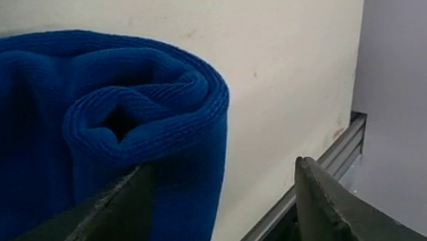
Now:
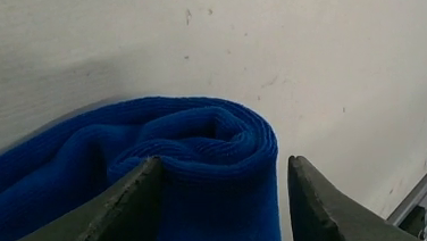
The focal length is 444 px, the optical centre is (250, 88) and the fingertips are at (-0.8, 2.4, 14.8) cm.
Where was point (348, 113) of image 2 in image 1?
[259, 79]
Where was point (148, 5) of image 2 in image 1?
out of view
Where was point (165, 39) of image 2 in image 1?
out of view
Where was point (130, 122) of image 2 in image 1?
[58, 53]
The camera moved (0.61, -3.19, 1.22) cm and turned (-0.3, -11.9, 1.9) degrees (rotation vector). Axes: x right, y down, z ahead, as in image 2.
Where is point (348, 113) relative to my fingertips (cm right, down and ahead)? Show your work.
Same point in image 1: (259, 79)
Lens distortion: small
Corrected for the turn = (259, 79) rotated by (0.3, 11.9, -1.9) degrees = (353, 75)
Disparity in y = 75 − 113 = -38 px
Pixels from centre = 75 − 88 = -13 px
Depth = (focal length × move down − pixels from centre × move ahead) / disparity = (444 × (-3.19) − (-13) × 1.22) / (-38) = (-1416.36 − (-15.86)) / (-38) = -1400.5 / (-38) = 36.9 cm
Right of the camera = (x − centre x) × depth / focal length = (348 − 250) × 36.9 / 444 = 8.1 cm
Down from the camera = (y − centre y) × depth / focal length = (113 − 88) × 36.9 / 444 = 2.1 cm
Offset = (right, down, depth) − fingertips = (8.1, 2.1, 36.9) − (-0.8, 2.4, 14.8) = (8.9, -0.3, 22.1) cm
Would the fingertips close on that exact spot? no
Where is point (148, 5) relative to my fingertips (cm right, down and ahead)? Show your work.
Same point in image 1: out of view, so can't triangulate
Depth by eye ≈ 20.0 cm
Right of the camera = (x − centre x) × depth / focal length = (148 − 250) × 20.0 / 444 = -4.6 cm
Down from the camera = (y − centre y) × depth / focal length = (5 − 88) × 20.0 / 444 = -3.7 cm
Offset = (right, down, depth) − fingertips = (-4.6, -3.7, 20.0) − (-0.8, 2.4, 14.8) = (-3.8, -6.1, 5.2) cm
Would the fingertips close on that exact spot? no
